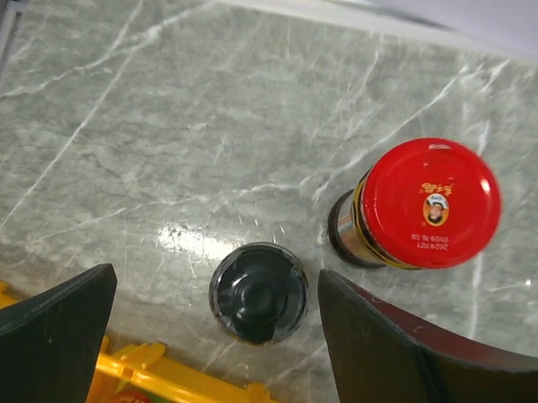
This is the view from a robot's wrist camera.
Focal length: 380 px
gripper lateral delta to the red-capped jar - 10 centimetres to the right
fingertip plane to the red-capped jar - 4 centimetres
